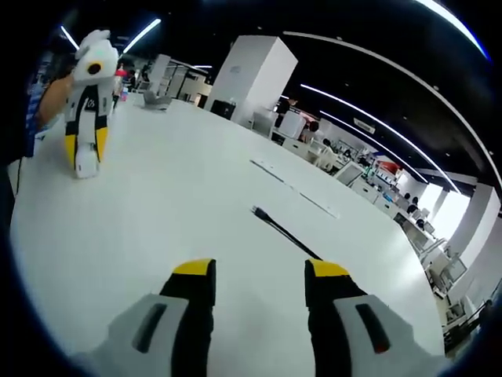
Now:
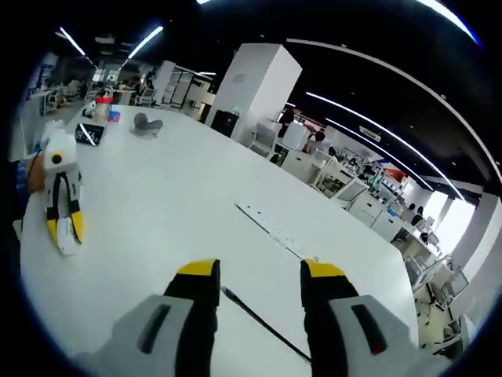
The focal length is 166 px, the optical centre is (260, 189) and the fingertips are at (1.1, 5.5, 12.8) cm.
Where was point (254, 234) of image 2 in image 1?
[271, 180]
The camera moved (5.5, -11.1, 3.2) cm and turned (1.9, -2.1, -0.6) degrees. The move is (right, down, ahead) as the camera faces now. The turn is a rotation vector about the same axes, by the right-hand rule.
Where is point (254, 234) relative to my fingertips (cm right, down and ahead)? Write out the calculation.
Same point in image 1: (271, 180)
Lens distortion: small
Without the rotation = (271, 180) rotated by (-1.9, 2.1, 0.6) degrees = (277, 186)
Disparity in y = 186 - 234 = -48 px
Pixels from centre = 186 - 189 = -3 px
Depth = (focal length * move down - pixels from centre * move ahead) / disparity = (166 * (-11.1) - (-3) * 3.2) / (-48) = (-1842.6 - (-9.6)) / (-48) = -1833 / (-48) = 38.2 cm
Right of the camera ≈ -1.3 cm
Down from the camera ≈ 10.6 cm
Offset = (right, down, depth) - fingertips = (-1.3, 10.6, 38.2) - (1.1, 5.5, 12.8) = (-2.4, 5.1, 25.4) cm
Between the fingers? no
